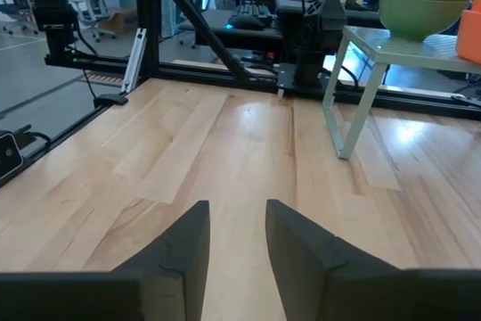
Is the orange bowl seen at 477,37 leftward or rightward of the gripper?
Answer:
right
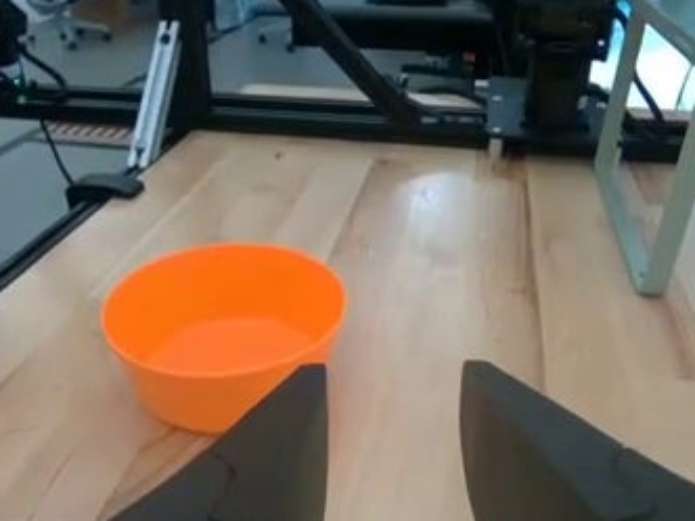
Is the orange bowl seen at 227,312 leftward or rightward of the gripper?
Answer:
left
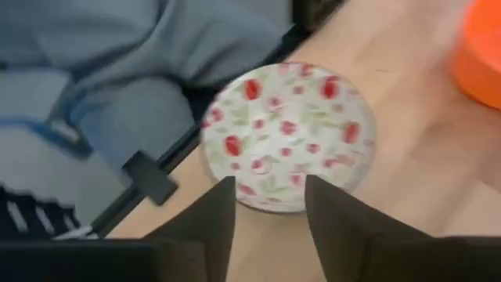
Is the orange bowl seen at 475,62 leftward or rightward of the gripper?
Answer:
right
